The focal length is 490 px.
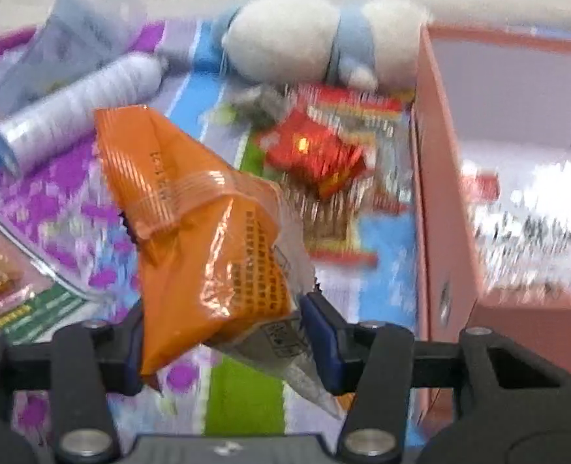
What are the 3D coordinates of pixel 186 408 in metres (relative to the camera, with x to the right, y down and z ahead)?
(-0.053, 0.100, 0.255)

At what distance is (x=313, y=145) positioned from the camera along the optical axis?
0.395 meters

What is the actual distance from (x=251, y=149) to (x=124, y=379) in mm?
378

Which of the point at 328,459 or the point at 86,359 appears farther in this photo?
the point at 86,359

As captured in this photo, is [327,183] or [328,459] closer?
[328,459]

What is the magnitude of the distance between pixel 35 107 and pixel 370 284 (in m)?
0.370

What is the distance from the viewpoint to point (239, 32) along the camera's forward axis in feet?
1.584

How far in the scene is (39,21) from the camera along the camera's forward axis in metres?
0.621

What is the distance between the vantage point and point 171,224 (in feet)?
0.398

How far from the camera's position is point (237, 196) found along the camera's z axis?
12.4cm

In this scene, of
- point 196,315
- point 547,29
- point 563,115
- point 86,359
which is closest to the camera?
point 86,359

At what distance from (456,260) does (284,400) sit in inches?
4.98

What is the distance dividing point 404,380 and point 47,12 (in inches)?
30.53

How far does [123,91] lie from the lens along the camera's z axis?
19.55 inches

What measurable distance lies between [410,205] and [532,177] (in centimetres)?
13.1

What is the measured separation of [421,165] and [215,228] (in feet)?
0.935

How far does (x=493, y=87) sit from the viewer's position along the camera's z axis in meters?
0.408

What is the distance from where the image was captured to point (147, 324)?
10.8cm

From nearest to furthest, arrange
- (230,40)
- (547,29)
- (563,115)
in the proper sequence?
(563,115), (230,40), (547,29)

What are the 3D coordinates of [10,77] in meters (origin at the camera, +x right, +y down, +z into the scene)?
(-0.274, -0.152, 0.412)

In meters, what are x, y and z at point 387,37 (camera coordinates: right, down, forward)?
(0.105, -0.189, 0.447)

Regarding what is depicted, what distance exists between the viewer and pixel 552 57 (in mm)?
375

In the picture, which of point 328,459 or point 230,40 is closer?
point 328,459
